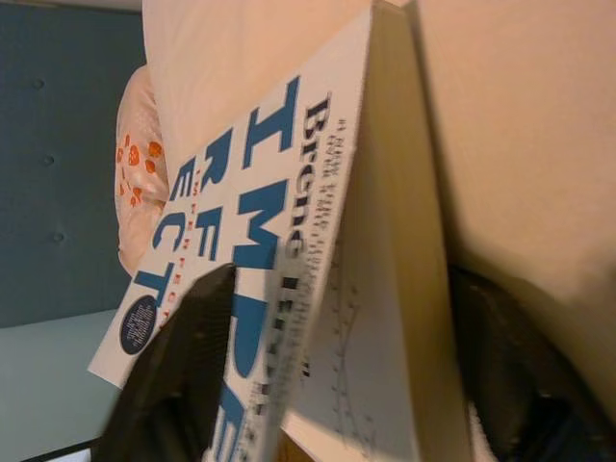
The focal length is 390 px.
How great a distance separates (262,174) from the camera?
0.458ft

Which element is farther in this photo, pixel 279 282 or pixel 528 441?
pixel 279 282

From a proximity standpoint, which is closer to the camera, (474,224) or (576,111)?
(576,111)

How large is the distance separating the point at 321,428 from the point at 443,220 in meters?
0.077

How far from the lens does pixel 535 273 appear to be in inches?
3.31

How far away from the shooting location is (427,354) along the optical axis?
0.291ft

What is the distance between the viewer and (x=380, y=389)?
94mm

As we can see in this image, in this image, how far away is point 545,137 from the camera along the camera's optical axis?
0.080 m

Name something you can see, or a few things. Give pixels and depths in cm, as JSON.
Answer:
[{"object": "book", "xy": [318, 242], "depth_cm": 9.2}]

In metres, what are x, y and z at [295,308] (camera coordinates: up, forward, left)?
(-0.019, 0.092, 0.003)

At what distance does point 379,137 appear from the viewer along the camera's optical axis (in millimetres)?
92

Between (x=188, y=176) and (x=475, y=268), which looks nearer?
(x=475, y=268)

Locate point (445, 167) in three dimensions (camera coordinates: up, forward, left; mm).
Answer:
(15, 100, -34)

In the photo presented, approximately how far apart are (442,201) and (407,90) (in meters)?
0.029

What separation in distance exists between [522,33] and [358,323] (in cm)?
7.4

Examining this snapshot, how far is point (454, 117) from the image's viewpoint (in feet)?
0.311

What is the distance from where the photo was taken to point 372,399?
0.097 m

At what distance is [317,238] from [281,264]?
1.7cm
